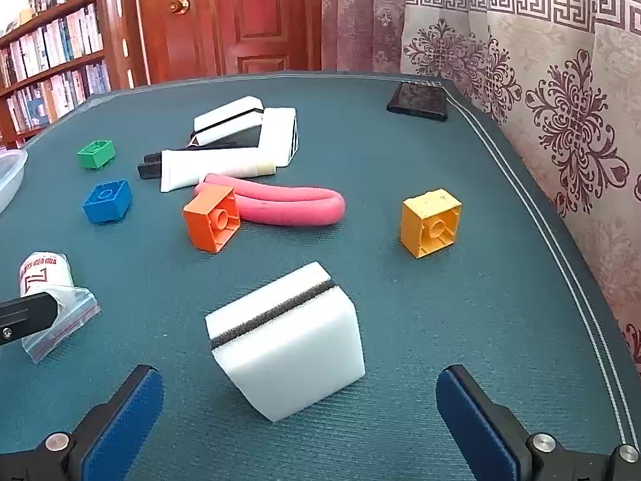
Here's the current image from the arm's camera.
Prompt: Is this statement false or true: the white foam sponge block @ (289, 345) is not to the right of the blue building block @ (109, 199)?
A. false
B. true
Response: A

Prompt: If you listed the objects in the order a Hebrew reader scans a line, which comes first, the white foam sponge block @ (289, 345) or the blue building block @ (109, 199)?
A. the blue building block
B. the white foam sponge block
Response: B

